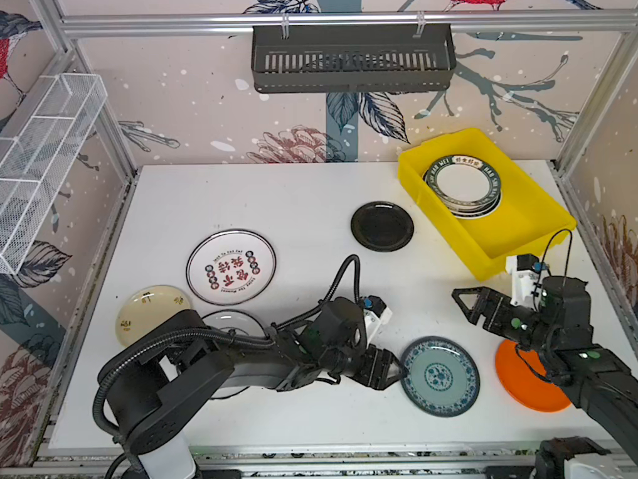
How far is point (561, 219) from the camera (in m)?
1.033
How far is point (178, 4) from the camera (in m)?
0.949
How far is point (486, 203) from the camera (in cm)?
111.3
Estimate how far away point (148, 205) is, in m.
1.175
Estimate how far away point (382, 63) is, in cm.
109.4
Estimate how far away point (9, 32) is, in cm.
84.9
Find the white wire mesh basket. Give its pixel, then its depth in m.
(26, 169), 0.810 m
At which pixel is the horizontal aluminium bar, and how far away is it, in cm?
(78, 24), 95.7 cm
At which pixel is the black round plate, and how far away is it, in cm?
(384, 227), 108.2 cm
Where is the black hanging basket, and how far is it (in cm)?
(281, 62), 97.0 cm
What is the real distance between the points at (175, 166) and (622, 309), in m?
1.163
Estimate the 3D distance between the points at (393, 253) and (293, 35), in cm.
52.9
